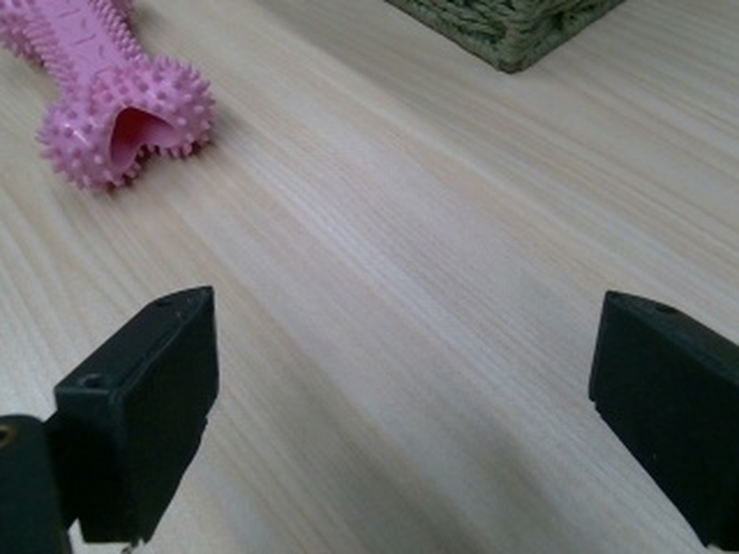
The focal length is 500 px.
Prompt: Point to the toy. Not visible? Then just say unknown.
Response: column 102, row 79

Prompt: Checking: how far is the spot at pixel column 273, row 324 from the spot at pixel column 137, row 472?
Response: approximately 8.4 cm

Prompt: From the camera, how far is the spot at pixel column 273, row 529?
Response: approximately 12.0 cm

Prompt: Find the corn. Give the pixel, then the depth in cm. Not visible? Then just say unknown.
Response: unknown

